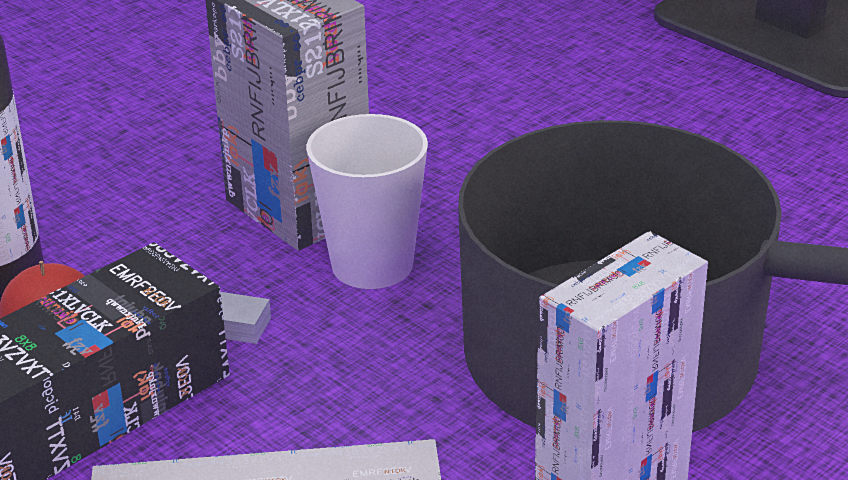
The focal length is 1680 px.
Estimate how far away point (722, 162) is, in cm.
110.1
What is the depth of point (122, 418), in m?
1.038
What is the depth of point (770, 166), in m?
1.290
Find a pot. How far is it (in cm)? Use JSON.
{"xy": [599, 208], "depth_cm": 116.2}
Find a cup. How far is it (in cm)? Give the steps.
Location: (372, 203)
Edge pixels: (367, 114), (367, 288)
Apparent size = 288 - 114 = 174 px
Physical size ≈ 12.1 cm
Distance = focal length · physical size / apparent size = 1680 · 12.1 / 174 = 116.8 cm
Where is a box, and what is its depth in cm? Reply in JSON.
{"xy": [282, 100], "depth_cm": 114.2}
